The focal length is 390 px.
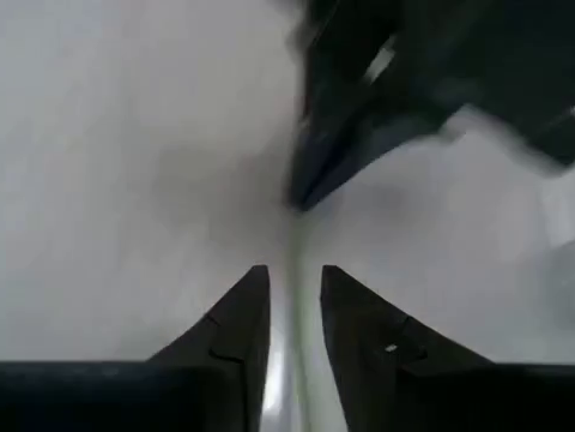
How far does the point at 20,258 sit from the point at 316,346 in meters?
0.137

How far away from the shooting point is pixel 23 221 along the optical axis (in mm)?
161

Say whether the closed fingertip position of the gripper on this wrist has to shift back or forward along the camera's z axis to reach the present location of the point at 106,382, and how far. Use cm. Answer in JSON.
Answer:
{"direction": "back", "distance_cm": 7.7}

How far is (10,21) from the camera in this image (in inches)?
7.88

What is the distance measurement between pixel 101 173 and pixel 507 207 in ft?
0.852

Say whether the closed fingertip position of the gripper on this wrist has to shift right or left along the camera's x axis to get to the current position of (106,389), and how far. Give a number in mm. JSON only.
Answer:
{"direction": "left", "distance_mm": 19}

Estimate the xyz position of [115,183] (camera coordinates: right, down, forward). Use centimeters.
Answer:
(-8.4, -1.6, 18.3)

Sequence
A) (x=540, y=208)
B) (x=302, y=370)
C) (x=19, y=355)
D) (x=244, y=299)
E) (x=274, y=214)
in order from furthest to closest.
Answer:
(x=540, y=208)
(x=274, y=214)
(x=302, y=370)
(x=19, y=355)
(x=244, y=299)

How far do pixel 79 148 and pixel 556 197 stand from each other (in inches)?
12.74

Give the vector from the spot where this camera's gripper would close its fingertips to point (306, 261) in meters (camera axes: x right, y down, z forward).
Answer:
(0.007, 0.004, 0.093)

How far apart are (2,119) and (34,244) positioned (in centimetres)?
6.8

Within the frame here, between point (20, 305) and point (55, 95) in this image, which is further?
point (55, 95)

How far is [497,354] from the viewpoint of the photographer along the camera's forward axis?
8.65 inches

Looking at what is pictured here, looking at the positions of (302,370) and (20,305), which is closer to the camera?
(20,305)

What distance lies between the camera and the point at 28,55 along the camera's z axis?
0.195 metres

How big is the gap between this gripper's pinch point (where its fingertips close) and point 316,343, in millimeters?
87

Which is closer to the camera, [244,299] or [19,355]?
[244,299]

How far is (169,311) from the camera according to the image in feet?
0.548

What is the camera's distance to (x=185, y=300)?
0.172 meters

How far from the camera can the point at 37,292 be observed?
151mm

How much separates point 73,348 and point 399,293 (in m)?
0.161

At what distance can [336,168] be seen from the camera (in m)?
0.187

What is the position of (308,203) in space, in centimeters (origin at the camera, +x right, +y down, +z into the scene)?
(1.1, -0.7, 20.6)

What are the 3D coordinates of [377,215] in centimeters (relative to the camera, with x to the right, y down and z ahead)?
(5.3, 0.0, 23.2)

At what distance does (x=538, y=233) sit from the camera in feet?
0.903

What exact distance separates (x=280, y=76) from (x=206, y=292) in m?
0.152

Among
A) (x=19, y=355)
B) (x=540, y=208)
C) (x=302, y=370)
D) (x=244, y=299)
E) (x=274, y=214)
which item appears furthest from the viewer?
(x=540, y=208)
